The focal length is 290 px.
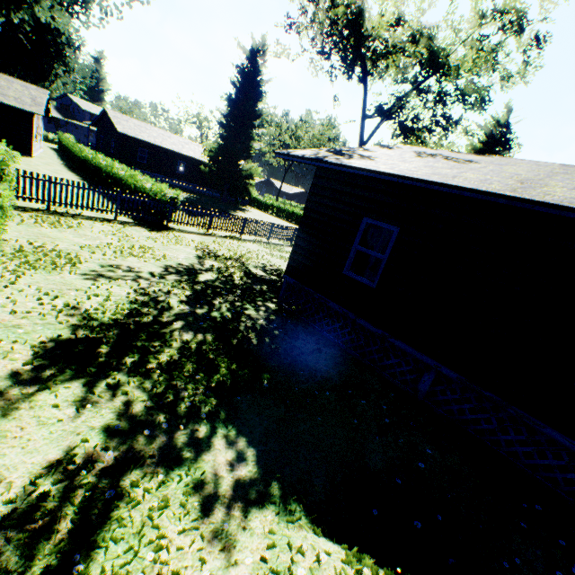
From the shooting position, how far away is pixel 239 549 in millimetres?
2955

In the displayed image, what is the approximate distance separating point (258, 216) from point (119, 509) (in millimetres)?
35042

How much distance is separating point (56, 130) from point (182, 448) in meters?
87.3

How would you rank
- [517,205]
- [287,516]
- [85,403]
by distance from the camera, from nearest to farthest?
1. [287,516]
2. [85,403]
3. [517,205]

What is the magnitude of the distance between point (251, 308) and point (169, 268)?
3424 millimetres

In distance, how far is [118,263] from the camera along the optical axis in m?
8.92

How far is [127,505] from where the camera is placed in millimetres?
3018

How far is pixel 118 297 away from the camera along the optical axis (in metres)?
6.97

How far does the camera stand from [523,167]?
298 inches

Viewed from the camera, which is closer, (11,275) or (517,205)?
(517,205)

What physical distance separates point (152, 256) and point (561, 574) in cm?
1175

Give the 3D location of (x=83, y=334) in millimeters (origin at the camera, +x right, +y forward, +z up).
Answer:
(-3760, 5289, -868)

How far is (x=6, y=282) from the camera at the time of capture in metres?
6.16

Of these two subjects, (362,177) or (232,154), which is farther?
(232,154)

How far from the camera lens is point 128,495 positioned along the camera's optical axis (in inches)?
122

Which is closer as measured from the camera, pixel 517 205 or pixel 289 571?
pixel 289 571

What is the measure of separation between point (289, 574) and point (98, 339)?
471 cm

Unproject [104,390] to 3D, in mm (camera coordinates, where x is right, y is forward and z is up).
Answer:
(-2738, 4305, -1540)

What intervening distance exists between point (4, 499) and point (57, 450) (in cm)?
58

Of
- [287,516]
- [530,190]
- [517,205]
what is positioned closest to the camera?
[287,516]

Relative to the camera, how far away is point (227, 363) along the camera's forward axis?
5762 mm

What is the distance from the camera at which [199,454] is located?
381 centimetres

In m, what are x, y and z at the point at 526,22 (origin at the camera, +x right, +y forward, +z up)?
(14.14, 16.98, 15.68)
